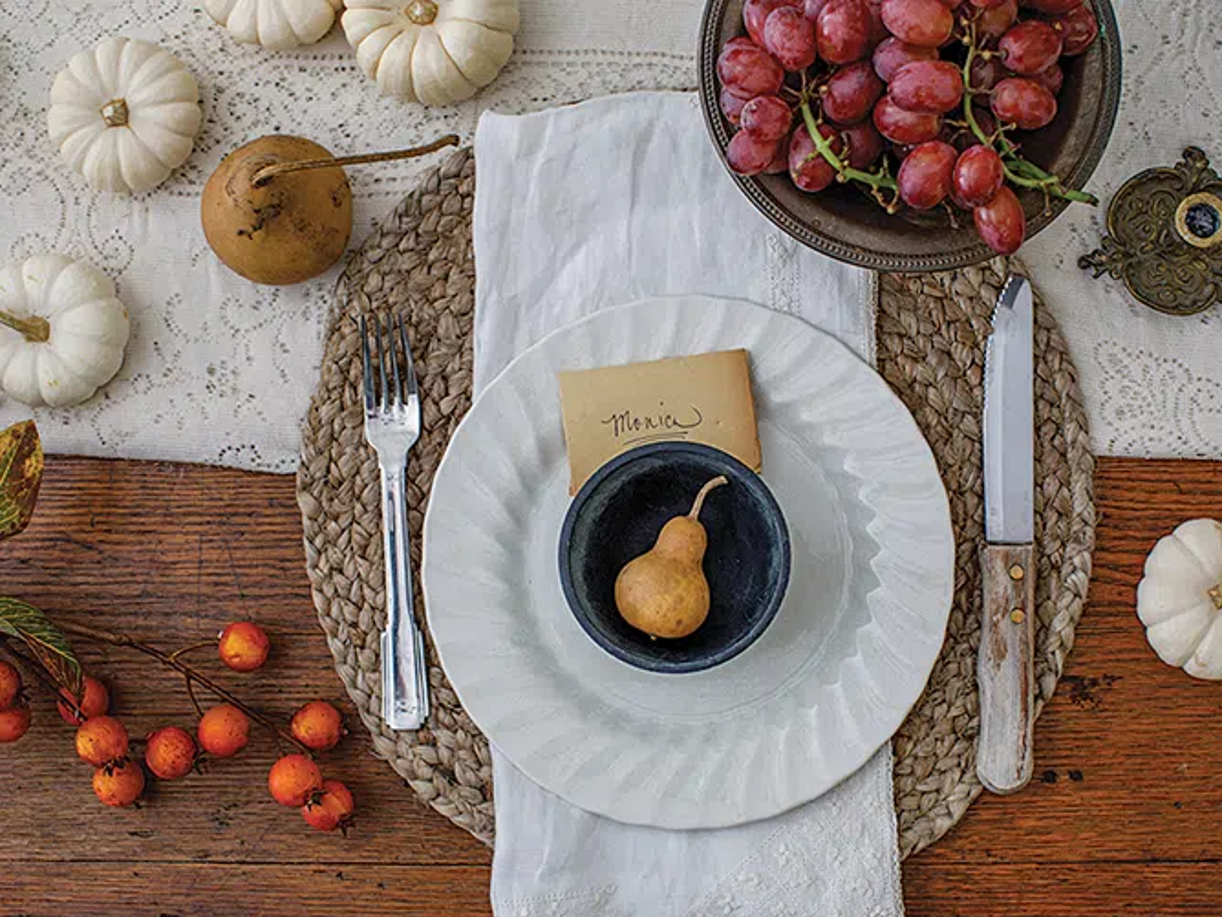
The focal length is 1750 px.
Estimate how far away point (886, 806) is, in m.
0.836
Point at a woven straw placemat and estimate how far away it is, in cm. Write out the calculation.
Position in the image: (445, 370)
Edge pixels: (302, 458), (1093, 540)
Span in the image = sqrt((1093 - 302)^2 + (540 - 458)^2) = 795 px
Real span: about 38.4 cm
Depth = focal length * real span / span in the image = 1750 * 38.4 / 795 = 84.5 cm
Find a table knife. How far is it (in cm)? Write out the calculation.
Position in the image: (1007, 548)
Edge pixels: (1003, 793), (1014, 277)
Span in the image = sqrt((1014 - 1003)^2 + (793 - 277)^2) = 516 px
Real span: about 24.5 cm
Depth = focal length * real span / span in the image = 1750 * 24.5 / 516 = 83.1 cm
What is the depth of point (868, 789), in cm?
83.5
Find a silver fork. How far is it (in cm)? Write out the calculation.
Position in the image: (394, 460)
Edge pixels: (386, 317), (405, 727)
Span in the image = sqrt((405 - 386)^2 + (727 - 317)^2) = 410 px
Real span: about 19.6 cm
Depth = focal length * real span / span in the image = 1750 * 19.6 / 410 = 83.7 cm
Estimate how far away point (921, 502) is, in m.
0.824
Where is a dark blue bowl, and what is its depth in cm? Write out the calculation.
Position in the image: (635, 529)
Edge pixels: (566, 518), (785, 586)
Span in the image = sqrt((785 - 566)^2 + (586 - 518)^2) = 229 px
Real span: about 10.4 cm
Depth = focal length * real span / span in the image = 1750 * 10.4 / 229 = 79.5 cm
